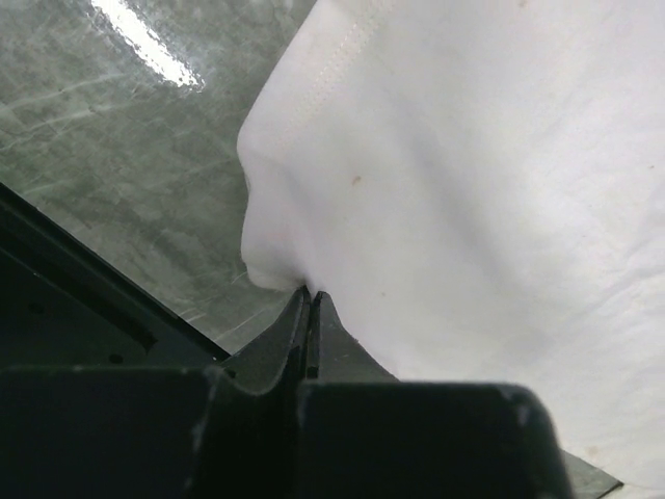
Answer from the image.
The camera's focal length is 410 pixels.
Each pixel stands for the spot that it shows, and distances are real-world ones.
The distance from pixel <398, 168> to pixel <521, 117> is 55mm.
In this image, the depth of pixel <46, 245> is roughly 165mm.
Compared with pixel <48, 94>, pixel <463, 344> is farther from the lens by 90mm.
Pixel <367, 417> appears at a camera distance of 32mm.
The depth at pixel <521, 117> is 168mm.
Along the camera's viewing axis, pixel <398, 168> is 173mm out.
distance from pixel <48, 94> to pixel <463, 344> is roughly 223mm
